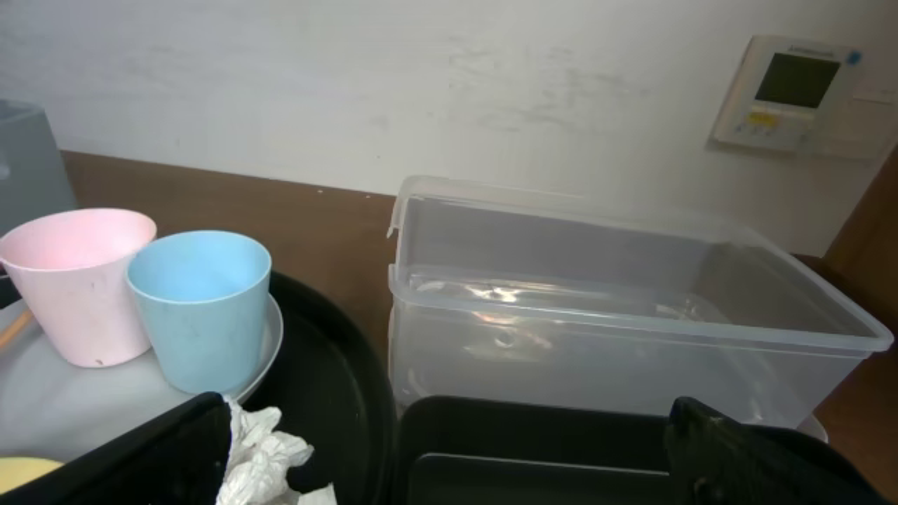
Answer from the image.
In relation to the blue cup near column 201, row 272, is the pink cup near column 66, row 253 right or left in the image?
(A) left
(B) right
A
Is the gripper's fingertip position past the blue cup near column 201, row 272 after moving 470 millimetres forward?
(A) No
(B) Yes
B
